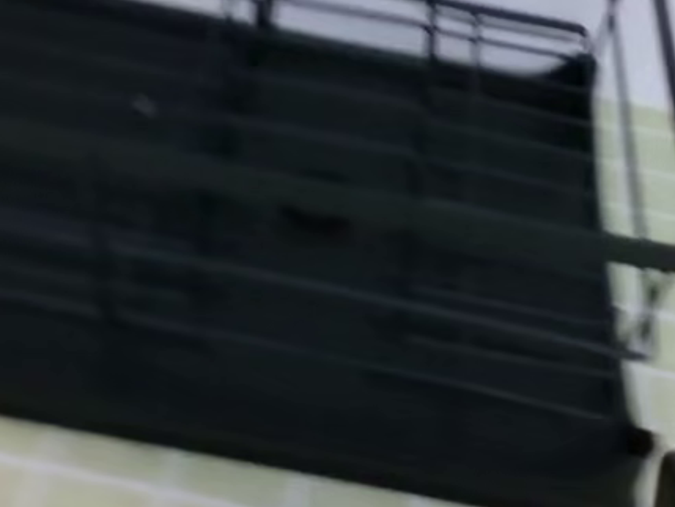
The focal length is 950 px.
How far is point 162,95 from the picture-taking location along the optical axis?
0.493 meters

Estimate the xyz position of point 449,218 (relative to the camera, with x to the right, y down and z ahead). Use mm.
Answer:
(35, -11, 303)

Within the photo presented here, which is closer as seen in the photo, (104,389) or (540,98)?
(104,389)

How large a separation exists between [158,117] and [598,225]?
8.82 inches

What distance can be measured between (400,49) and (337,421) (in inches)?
10.55

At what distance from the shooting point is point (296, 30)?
0.557 metres

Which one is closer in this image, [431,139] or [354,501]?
[354,501]

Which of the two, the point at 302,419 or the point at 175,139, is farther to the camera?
the point at 175,139

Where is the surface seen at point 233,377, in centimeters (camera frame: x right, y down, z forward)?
(-4.1, 4.9, 37.5)

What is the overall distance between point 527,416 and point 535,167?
162mm

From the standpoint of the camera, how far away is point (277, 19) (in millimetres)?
560

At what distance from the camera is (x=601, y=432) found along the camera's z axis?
374 mm

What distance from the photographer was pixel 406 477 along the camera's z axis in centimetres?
36.1

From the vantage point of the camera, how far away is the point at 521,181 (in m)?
0.487

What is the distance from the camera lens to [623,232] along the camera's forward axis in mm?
489

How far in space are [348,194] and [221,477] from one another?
126 millimetres

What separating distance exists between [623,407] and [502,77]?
232mm

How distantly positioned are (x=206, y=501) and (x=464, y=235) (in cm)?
13.8

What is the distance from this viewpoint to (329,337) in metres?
0.396

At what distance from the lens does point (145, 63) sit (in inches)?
20.05

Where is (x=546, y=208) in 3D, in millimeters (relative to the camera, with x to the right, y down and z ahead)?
(104, -22, 475)
